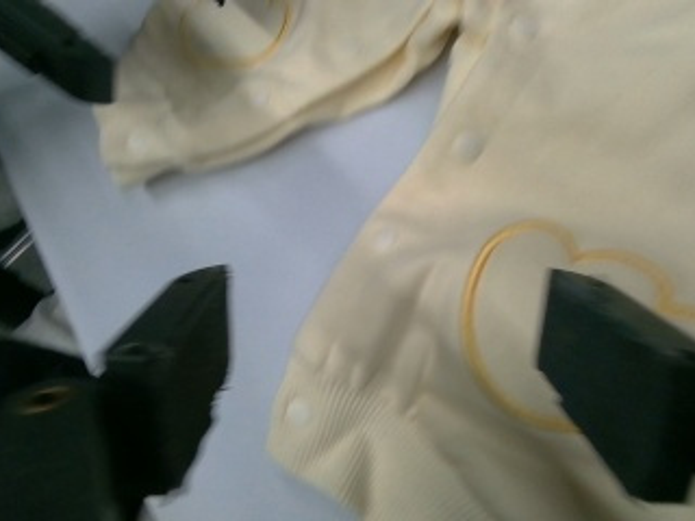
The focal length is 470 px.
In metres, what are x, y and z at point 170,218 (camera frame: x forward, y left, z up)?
(0.218, 0.083, 0.020)

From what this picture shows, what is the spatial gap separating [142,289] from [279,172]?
8.1 cm

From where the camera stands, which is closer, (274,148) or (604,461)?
(604,461)

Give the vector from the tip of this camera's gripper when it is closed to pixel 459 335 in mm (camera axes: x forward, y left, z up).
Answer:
(17, -24, -14)

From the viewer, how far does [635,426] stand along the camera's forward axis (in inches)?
2.69

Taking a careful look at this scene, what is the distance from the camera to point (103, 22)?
28.9 centimetres

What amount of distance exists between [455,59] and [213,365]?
0.138 meters

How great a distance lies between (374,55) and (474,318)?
117 mm

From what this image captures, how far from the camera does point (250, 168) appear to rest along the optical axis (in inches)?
8.30

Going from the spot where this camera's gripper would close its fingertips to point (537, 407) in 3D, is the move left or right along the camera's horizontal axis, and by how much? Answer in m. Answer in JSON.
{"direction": "right", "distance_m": 0.040}

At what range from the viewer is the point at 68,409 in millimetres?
60

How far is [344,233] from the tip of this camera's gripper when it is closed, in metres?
0.074

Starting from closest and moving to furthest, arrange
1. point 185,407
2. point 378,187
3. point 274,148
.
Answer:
point 185,407 → point 378,187 → point 274,148

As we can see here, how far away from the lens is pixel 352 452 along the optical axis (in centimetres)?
14.5

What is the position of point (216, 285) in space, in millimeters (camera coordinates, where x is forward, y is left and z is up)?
(90, 25, -5)

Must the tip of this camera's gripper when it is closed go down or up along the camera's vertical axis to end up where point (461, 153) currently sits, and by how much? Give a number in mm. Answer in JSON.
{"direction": "up", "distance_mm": 42}

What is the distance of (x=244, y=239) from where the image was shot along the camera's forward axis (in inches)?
7.87

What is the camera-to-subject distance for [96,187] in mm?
243

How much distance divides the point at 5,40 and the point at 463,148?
142 mm

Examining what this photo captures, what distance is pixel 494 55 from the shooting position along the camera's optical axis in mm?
158

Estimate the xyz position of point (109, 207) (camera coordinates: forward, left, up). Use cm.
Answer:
(23.5, 12.0, 2.7)

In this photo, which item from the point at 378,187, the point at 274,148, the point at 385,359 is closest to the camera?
the point at 385,359

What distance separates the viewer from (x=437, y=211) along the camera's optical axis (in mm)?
156

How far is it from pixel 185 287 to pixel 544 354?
7.0cm

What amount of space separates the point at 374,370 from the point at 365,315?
0.053ft

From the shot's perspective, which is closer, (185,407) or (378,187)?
(185,407)
